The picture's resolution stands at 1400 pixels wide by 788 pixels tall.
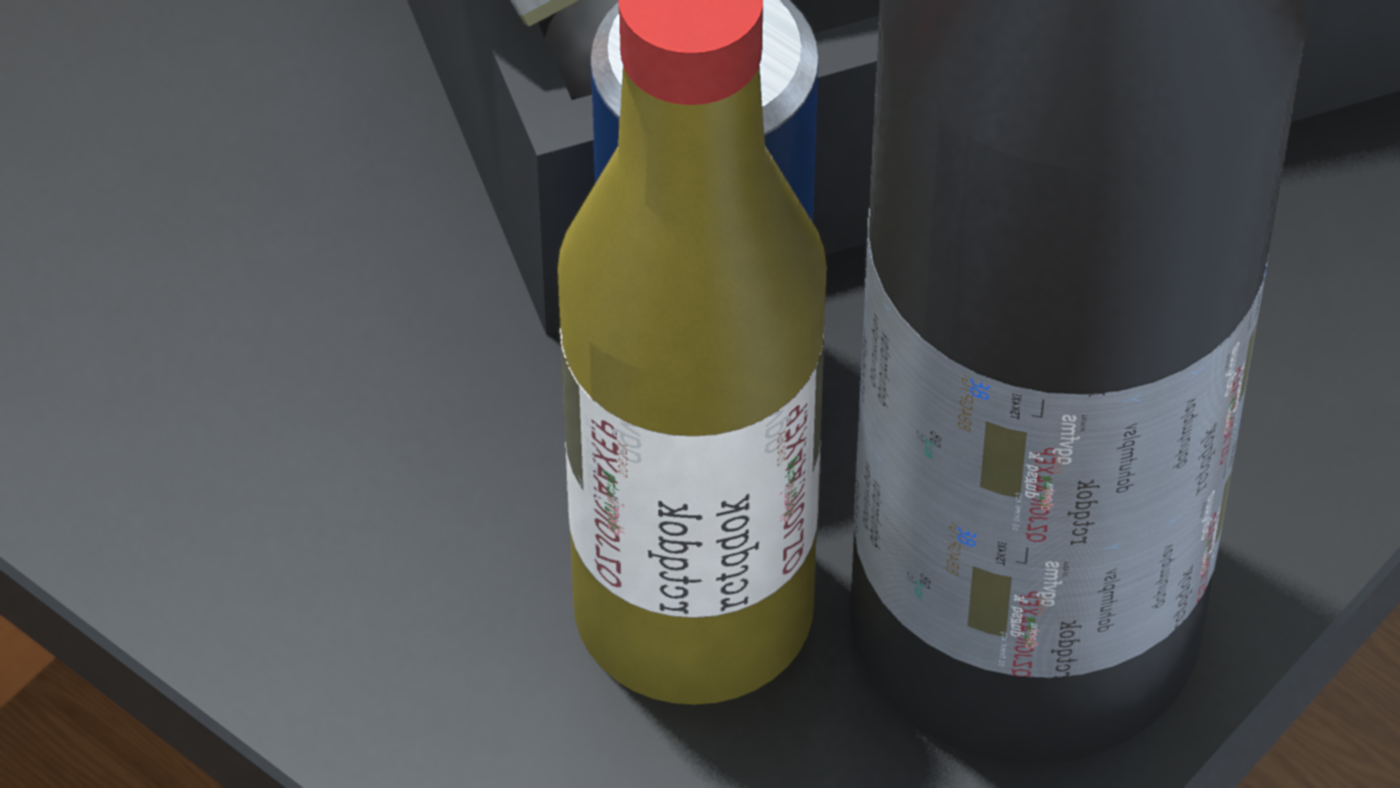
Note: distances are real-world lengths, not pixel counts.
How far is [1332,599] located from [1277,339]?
0.264 ft

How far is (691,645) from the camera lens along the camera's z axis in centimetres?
106.2

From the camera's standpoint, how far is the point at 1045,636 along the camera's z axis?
1.027 meters

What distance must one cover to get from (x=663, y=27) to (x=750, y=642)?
21.0 cm

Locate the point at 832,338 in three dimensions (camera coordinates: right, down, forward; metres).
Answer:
(0.034, -0.014, 1.148)

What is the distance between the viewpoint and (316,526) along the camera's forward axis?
3.656ft

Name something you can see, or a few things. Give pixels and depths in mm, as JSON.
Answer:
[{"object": "bottle", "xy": [692, 371], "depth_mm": 970}]

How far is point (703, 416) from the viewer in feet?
3.228

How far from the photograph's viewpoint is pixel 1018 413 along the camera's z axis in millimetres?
956

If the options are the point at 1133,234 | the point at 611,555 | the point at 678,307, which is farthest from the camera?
the point at 611,555

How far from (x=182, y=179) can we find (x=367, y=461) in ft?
0.346

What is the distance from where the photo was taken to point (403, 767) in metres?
1.074

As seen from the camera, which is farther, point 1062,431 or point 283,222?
point 283,222

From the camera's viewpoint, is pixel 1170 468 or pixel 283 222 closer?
pixel 1170 468

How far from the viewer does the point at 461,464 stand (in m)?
1.125

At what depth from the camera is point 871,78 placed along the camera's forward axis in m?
1.110

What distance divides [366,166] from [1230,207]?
0.336 metres

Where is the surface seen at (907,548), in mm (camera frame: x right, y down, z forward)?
(48, 36, 1023)
